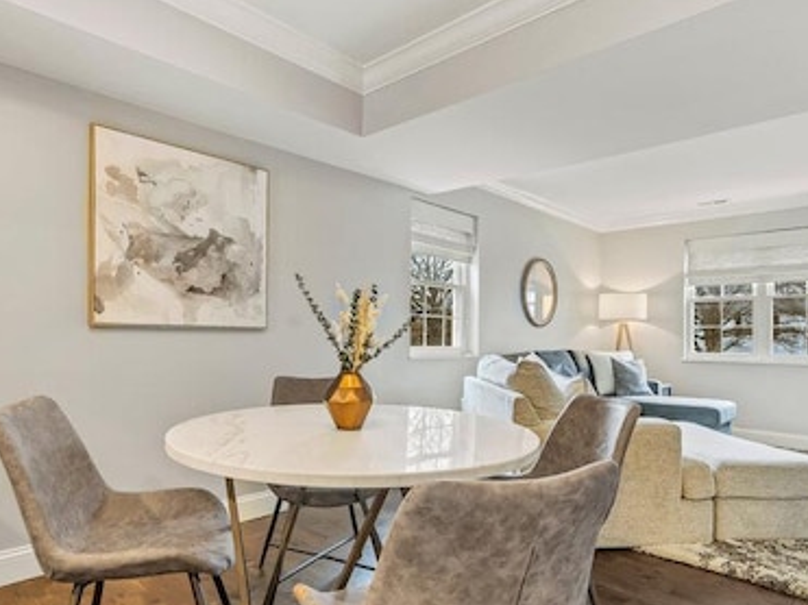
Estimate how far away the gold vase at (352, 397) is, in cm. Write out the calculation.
Edge pixels: (349, 370), (349, 431)
Physical size ≈ 18.4 cm
Size in pixels = 431 - 370 = 61 px
Focal length ≈ 560 px
Distance = focal length × physical size / size in pixels = 560 × 18.4 / 61 = 168.9 cm
